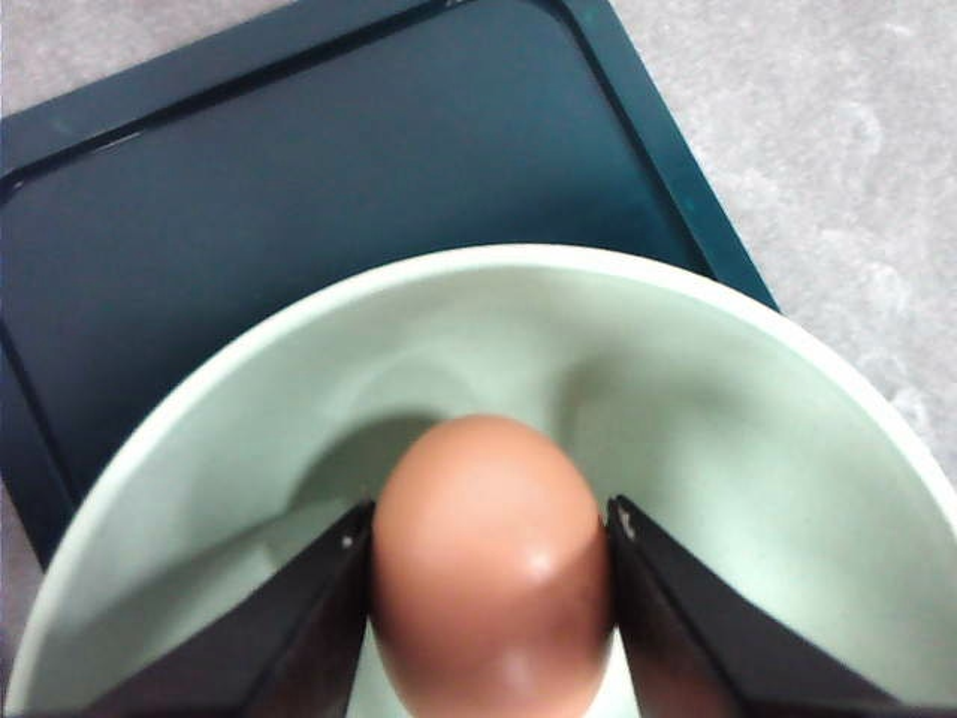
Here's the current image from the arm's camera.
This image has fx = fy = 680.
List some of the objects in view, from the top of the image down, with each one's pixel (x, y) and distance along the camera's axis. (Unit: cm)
1. black tray: [156, 213]; 14.9 cm
2. light green bowl: [754, 445]; 12.1 cm

